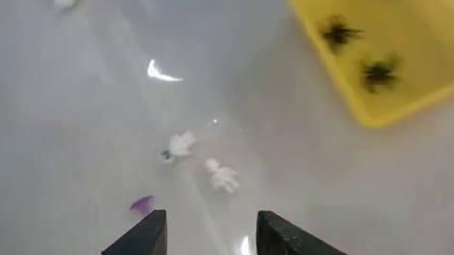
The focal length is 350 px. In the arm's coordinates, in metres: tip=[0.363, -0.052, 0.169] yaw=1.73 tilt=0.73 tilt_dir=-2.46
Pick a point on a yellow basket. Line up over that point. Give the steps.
Yellow basket: pixel (414, 42)
Going straight down, the gripper lands at: (295, 251)
Error right in the picture ~ 0.096 m
Error up in the picture ~ 0.147 m
Picture right, in the arm's axes = (cos(yaw), sin(yaw)) = (cos(1.73), sin(1.73)) = (-0.159, 0.987)
Picture up, in the arm's axes = (-sin(yaw), cos(yaw)) = (-0.987, -0.159)
Move = error right * picture right + error up * picture up = 0.096 * (-0.159, 0.987) + 0.147 * (-0.987, -0.159) = (-0.160, 0.071) m
New position = tip + move = (0.363, -0.052) + (-0.160, 0.071) = (0.203, 0.019) m
Length of the move = sqrt((-0.160)**2 + 0.071**2) = 0.175 m
Lined up before the move (within 0.02 m)? 0.175 >= 0.02, so no
